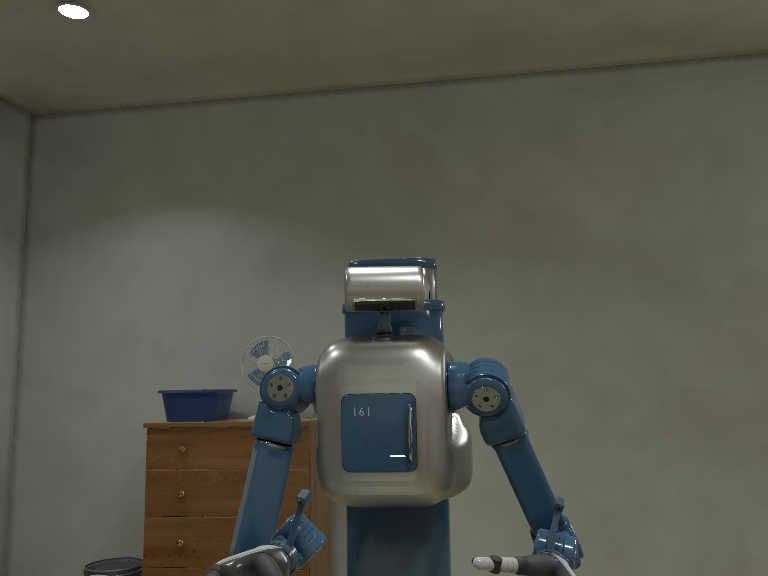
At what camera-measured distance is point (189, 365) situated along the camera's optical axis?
12.455ft

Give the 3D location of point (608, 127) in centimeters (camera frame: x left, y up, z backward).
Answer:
(-114.8, 82.1, -363.1)

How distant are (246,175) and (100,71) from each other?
2.923ft

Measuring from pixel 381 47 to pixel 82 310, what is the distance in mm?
2161

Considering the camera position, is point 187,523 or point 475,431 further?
point 475,431

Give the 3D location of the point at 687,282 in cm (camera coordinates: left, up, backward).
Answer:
(-148.0, 2.7, -346.2)

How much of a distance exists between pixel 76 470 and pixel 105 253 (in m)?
1.186

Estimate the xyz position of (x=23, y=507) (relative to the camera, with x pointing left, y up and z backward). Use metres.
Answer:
(1.943, -1.183, -3.826)

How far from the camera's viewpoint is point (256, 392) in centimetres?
371.8

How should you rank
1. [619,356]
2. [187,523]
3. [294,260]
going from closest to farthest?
[187,523] < [619,356] < [294,260]

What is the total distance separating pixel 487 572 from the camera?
3413 millimetres

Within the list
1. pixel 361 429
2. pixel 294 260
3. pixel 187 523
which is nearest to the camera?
pixel 361 429

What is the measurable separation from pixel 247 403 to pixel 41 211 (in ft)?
5.456

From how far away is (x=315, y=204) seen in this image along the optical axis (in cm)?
381.6

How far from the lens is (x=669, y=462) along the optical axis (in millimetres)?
3358

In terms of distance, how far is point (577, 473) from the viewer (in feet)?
11.202

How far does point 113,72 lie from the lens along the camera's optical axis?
364.3 centimetres

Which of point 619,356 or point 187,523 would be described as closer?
point 187,523

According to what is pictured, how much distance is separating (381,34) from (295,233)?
3.677 ft

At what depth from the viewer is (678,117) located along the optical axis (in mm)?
3583

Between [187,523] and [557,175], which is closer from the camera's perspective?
[187,523]

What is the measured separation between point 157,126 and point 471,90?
1.774 m

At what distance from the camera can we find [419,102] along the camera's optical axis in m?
3.808
